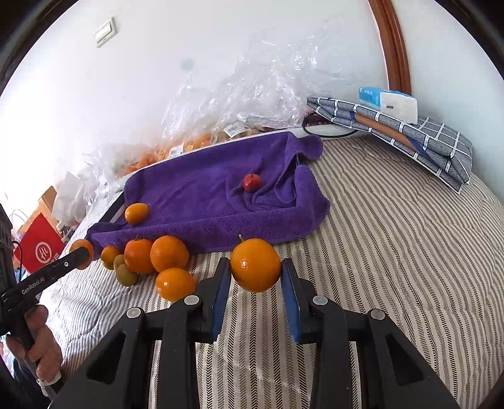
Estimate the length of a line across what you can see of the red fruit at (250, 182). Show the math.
Physical span ≈ 2.4 cm
Opposite edges: (242, 182), (261, 182)
Span in pixels = 261 - 242 = 19 px
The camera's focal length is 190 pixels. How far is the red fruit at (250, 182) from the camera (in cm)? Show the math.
Depth = focal length · physical span / span in pixels = 190 · 2.4 / 19 = 24.0 cm
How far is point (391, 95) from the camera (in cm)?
24.0
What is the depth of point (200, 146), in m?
0.408
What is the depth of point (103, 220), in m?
0.265
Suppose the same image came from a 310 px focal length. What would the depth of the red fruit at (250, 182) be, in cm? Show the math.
Depth = focal length · physical span / span in pixels = 310 · 2.4 / 19 = 39.2 cm
